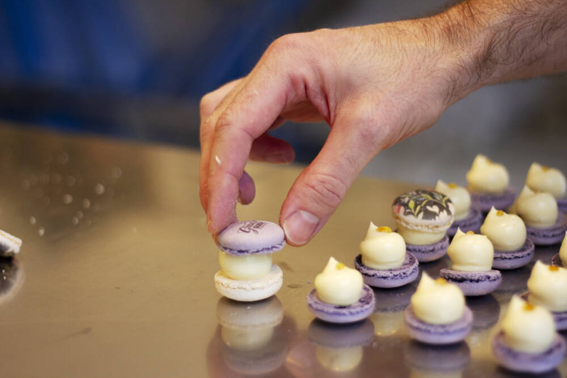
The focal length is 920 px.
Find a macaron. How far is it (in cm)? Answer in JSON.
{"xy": [246, 247], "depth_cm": 46.1}
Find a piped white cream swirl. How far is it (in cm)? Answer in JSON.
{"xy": [528, 327], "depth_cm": 39.4}
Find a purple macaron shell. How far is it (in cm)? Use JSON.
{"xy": [342, 310], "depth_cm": 44.2}
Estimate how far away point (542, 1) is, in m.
0.543
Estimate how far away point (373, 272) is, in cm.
47.9
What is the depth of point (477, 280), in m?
0.465
